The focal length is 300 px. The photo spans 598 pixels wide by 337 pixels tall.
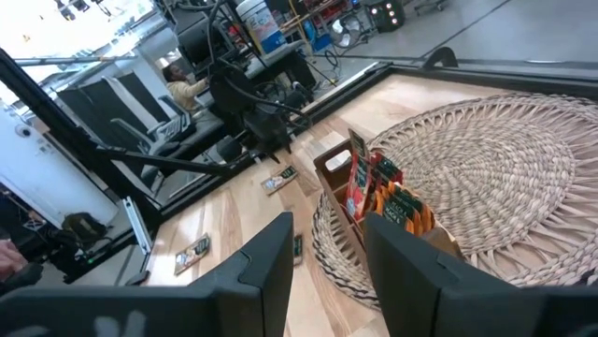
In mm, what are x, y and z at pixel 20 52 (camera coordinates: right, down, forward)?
(-3576, -1500, 3848)

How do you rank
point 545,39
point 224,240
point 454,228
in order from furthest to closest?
point 545,39
point 224,240
point 454,228

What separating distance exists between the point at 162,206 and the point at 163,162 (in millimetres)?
149

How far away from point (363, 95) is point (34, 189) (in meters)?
4.19

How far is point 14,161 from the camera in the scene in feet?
11.00

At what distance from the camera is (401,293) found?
76 mm

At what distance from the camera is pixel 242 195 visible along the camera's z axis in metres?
0.67

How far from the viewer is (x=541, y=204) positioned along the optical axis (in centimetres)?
28.6

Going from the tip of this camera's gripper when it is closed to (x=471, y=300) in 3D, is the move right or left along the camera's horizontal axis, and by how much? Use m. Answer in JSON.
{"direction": "right", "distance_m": 0.018}

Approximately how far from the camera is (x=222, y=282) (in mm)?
60

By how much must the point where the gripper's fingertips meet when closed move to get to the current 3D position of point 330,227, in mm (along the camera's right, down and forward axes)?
(32, 61, 309)

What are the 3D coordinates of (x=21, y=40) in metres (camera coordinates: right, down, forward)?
(-3.563, -1.655, 3.849)

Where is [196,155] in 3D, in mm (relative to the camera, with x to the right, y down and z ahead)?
(-379, -53, 1115)

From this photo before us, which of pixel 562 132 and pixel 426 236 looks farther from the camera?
pixel 562 132

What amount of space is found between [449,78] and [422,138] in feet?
0.63

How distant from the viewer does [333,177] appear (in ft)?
1.55

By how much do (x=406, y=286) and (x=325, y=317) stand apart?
0.27 metres

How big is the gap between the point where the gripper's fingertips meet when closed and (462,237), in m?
0.25

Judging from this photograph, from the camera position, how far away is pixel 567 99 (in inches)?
14.88

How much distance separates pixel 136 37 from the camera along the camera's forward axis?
425.7cm

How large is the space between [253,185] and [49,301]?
0.64 m

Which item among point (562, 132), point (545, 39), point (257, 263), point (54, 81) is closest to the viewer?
point (257, 263)

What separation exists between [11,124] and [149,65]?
5.837ft

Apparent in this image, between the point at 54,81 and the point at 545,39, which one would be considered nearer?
the point at 545,39

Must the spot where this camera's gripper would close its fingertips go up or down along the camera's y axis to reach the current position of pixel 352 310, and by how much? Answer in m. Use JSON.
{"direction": "down", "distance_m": 0.123}

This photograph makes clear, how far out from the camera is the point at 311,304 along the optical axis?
1.107 feet

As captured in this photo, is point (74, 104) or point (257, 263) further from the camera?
point (74, 104)
